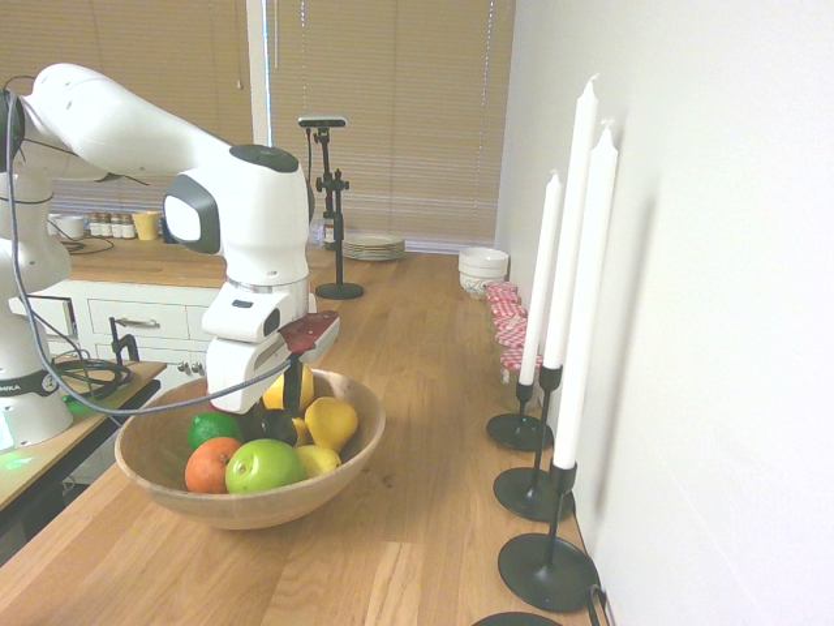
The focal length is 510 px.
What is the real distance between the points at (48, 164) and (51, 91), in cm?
14.4
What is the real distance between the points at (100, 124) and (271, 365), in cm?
36.8
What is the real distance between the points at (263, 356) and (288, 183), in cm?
18.8
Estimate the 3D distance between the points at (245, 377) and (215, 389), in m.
0.031
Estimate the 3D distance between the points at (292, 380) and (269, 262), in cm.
19.7
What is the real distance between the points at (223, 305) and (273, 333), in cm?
5.7
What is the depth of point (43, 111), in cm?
63.9
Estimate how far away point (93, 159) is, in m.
0.648
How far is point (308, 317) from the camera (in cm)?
65.4
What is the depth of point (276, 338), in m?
0.579
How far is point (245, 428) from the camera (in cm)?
58.1
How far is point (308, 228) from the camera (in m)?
0.541
